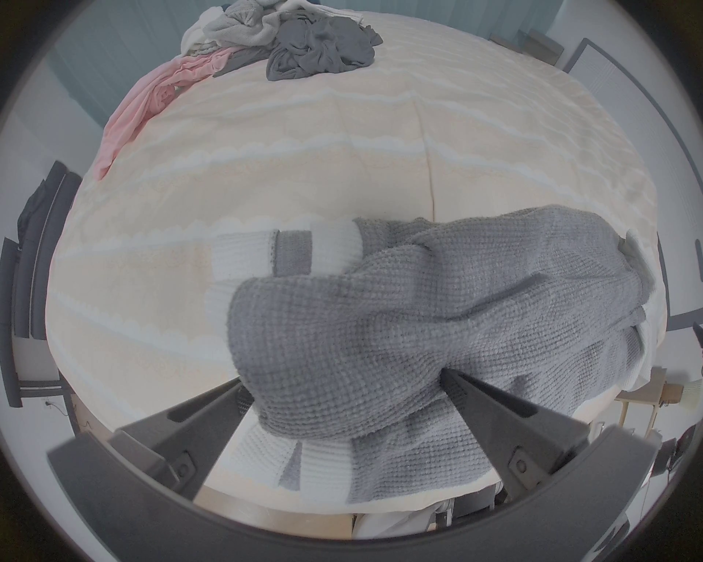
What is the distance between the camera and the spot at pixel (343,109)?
13.8 centimetres
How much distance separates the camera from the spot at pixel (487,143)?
13.4 centimetres
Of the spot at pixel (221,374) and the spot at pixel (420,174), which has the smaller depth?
The spot at pixel (221,374)
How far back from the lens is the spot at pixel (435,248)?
8.1 centimetres
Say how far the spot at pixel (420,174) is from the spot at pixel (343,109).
10.0 centimetres
